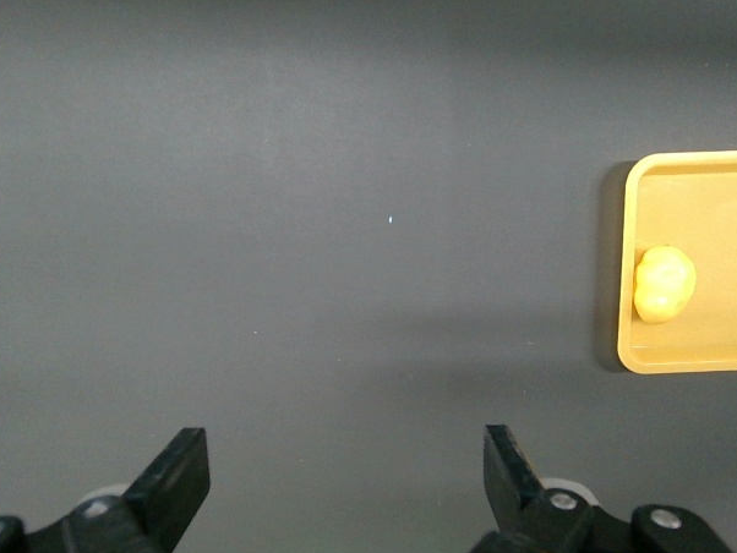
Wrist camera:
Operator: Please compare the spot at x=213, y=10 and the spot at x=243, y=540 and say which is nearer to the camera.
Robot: The spot at x=213, y=10 is nearer the lens.
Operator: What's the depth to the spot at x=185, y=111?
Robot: Approximately 55.4 cm.
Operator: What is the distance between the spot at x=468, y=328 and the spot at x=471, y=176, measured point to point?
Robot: Close to 18.7 cm.
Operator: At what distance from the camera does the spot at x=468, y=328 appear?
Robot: That's 59.4 cm.
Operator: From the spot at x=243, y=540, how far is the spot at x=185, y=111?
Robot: Roughly 56.3 cm.
